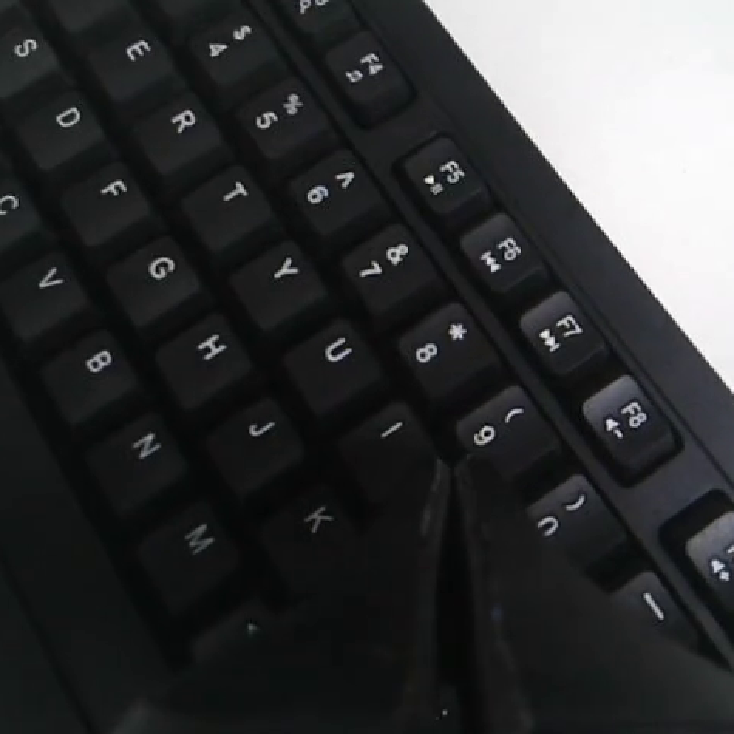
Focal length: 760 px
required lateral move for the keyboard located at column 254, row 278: Left.
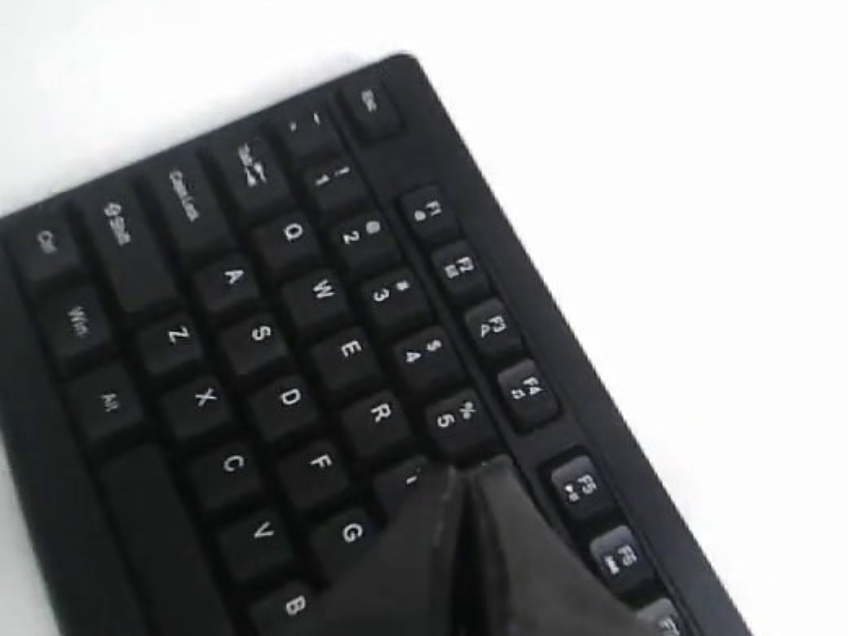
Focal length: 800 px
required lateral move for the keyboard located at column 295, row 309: Left.
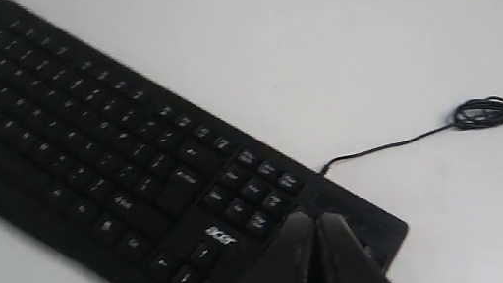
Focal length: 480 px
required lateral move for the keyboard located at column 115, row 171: Left.
